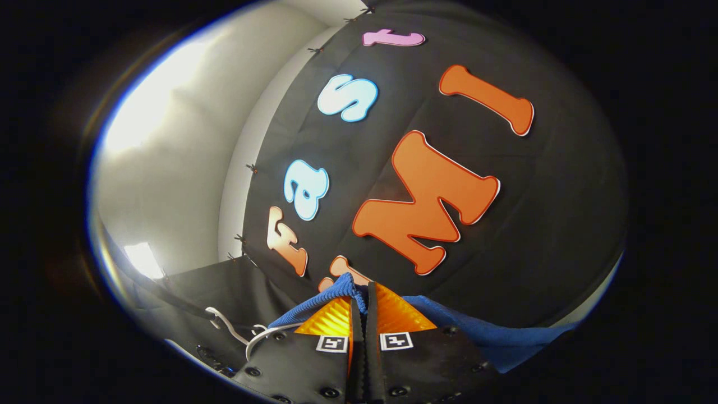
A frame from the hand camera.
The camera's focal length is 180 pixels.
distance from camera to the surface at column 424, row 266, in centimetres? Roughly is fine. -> Its depth is about 46 centimetres.
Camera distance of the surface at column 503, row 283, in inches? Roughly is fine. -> Depth: 15 inches.
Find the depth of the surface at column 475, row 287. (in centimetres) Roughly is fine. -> About 43 centimetres from the camera.
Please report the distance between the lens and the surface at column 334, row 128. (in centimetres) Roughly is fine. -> 56 centimetres.
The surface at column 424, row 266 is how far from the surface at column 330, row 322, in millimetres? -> About 445 millimetres, straight-line.
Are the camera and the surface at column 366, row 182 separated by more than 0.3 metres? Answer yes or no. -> Yes.
